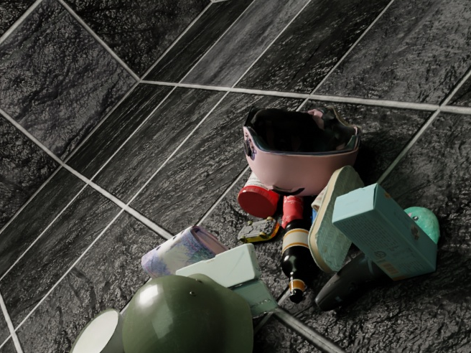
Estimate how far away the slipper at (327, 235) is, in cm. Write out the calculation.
Edge pixels: (346, 166), (323, 271)
Physical span across the line of sight: about 18.5 cm
Span in the image = sqrt((346 - 323)^2 + (271 - 166)^2) = 107 px
Focal length: about 660 px
Depth = focal length * physical span / span in the image = 660 * 18.5 / 107 = 114.1 cm
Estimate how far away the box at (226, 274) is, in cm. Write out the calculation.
Edge pixels: (175, 274), (252, 244)
Physical span across the line of sight: about 15.2 cm
Span in the image = sqrt((252 - 175)^2 + (274 - 244)^2) = 83 px
Depth = focal length * physical span / span in the image = 660 * 15.2 / 83 = 120.9 cm
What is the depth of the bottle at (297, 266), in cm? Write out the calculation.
Edge pixels: (287, 226), (303, 299)
Physical span across the line of sight: about 13.4 cm
Span in the image = sqrt((303 - 287)^2 + (299 - 226)^2) = 75 px
Depth = focal length * physical span / span in the image = 660 * 13.4 / 75 = 117.9 cm
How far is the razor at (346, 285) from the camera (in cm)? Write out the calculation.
Edge pixels: (314, 302), (377, 265)
Physical span across the line of sight: about 11.6 cm
Span in the image = sqrt((377 - 314)^2 + (302 - 265)^2) = 73 px
Depth = focal length * physical span / span in the image = 660 * 11.6 / 73 = 104.9 cm
